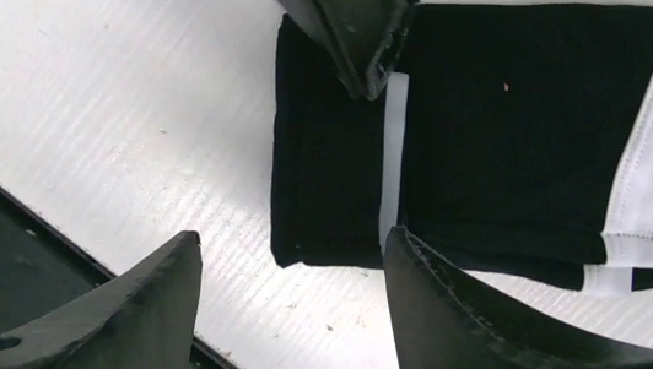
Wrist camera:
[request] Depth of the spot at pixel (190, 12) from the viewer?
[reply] The spot at pixel (190, 12) has a depth from the camera of 209mm.
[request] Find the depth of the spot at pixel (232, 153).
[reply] Relative to the camera, the spot at pixel (232, 153) sits at a depth of 222mm.
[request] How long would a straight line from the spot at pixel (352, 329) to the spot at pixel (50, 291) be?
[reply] The estimated distance from the spot at pixel (50, 291) to the spot at pixel (352, 329) is 137mm.
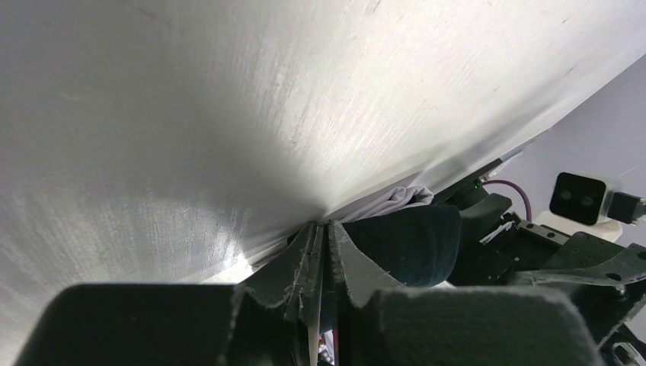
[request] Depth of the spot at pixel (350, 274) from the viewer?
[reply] The spot at pixel (350, 274) has a depth from the camera of 84mm.
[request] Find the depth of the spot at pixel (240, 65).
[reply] Relative to the camera, the spot at pixel (240, 65) sits at a depth of 50mm.
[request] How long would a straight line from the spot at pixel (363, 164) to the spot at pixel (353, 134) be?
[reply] The estimated distance from the spot at pixel (353, 134) to the spot at pixel (363, 164) is 30mm.
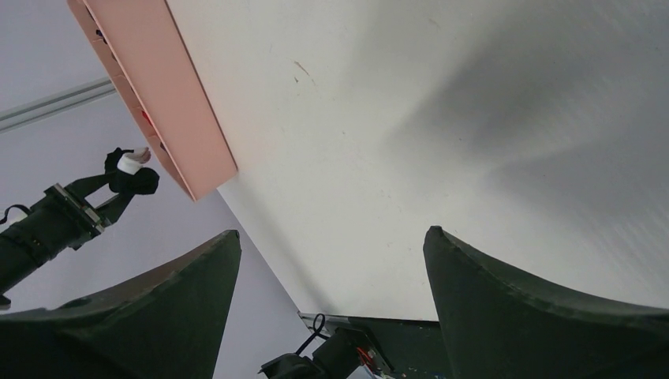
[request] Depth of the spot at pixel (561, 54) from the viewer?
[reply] The spot at pixel (561, 54) has a depth from the camera of 127mm.
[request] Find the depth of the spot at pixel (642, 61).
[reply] Relative to the camera, the spot at pixel (642, 61) sits at a depth of 111mm.
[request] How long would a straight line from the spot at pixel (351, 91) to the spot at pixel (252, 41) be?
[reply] The estimated distance from the spot at pixel (252, 41) to the spot at pixel (351, 91) is 135mm.
